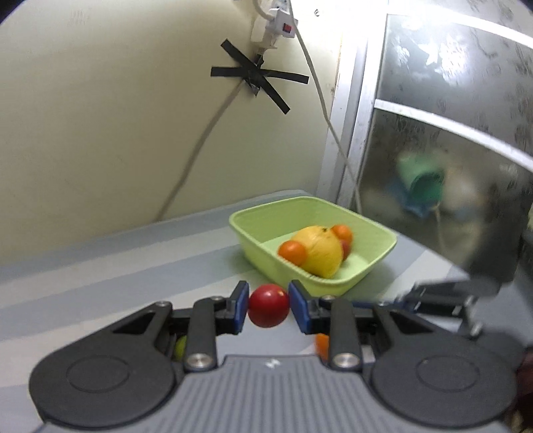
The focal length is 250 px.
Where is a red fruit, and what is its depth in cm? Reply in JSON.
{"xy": [269, 299], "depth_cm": 13.8}
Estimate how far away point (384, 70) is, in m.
0.474
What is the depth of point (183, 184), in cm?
41.3
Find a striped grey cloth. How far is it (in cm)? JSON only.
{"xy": [176, 260], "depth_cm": 30.6}
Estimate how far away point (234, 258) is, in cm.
32.6
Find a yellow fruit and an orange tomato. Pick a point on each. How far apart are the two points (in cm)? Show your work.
Yellow fruit: at (320, 242), depth ≈ 26.8 cm
Orange tomato: at (293, 251), depth ≈ 24.8 cm
Gap in the image plane ≈ 3.3 cm
Depth gap = 26.8 - 24.8 = 2.0 cm
Distance = sqrt(gap in the image plane^2 + depth gap^2) = sqrt(3.3^2 + 2.0^2) = 3.9 cm
